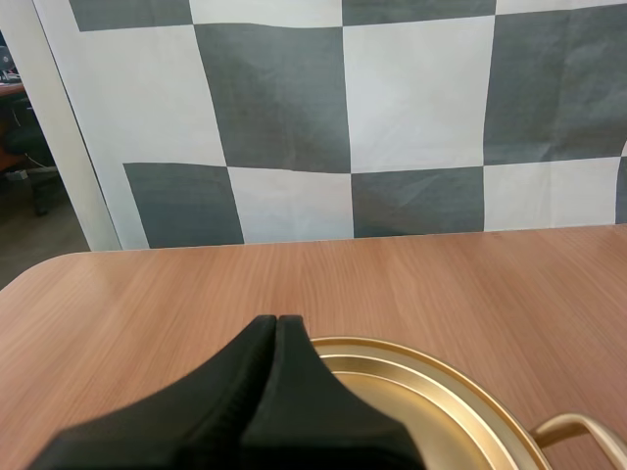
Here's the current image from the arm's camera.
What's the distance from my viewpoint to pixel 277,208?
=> 48.3 centimetres or so.
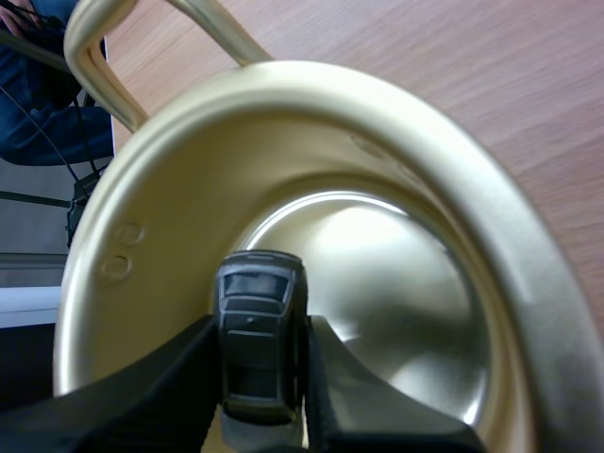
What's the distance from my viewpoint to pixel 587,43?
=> 11.6 centimetres or so.
